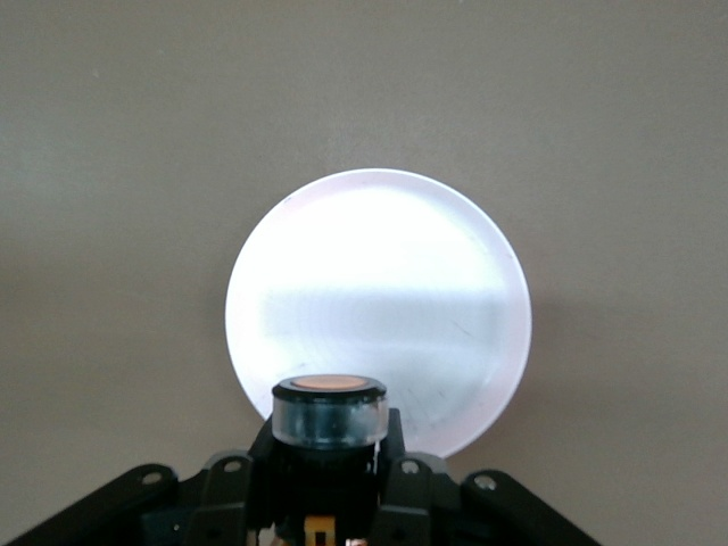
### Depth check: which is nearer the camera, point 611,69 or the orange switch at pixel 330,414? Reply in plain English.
The orange switch at pixel 330,414.

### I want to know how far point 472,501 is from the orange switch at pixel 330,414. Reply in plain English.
It's about 0.044 metres.

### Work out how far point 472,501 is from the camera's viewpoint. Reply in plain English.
It's about 0.105 metres away.

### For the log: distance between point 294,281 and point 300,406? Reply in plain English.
0.155 metres or so.

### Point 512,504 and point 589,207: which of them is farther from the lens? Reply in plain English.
It's point 589,207.

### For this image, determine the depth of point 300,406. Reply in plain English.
The camera is 0.129 metres from point 300,406.

